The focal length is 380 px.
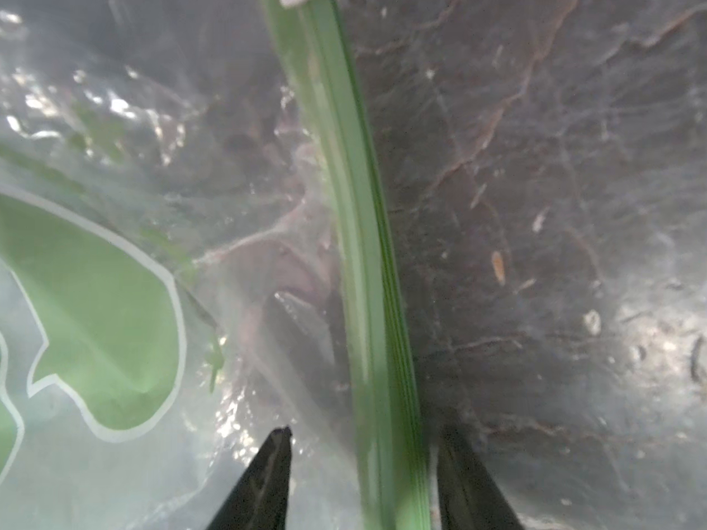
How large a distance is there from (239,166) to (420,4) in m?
0.050

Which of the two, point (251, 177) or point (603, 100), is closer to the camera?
point (603, 100)

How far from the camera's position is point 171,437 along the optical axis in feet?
0.433

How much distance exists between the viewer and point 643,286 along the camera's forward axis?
0.070m

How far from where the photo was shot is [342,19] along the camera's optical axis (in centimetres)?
7.1

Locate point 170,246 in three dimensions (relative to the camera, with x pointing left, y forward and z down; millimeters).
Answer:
(51, 105, -5)

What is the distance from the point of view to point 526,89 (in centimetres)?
6.6

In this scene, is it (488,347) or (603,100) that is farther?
(488,347)

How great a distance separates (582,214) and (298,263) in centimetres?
6.1

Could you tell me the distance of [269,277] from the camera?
96 millimetres

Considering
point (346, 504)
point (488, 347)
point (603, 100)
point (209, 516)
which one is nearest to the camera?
point (603, 100)

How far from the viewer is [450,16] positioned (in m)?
0.066

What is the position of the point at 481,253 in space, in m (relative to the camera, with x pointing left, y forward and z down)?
(-0.027, 0.078, -0.003)

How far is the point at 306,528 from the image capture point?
12.6 centimetres

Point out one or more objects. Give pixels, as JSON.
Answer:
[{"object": "green zipper", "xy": [359, 205]}]

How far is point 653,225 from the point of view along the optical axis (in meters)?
0.066

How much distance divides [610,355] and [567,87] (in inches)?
1.96

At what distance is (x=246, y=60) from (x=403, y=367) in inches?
2.88
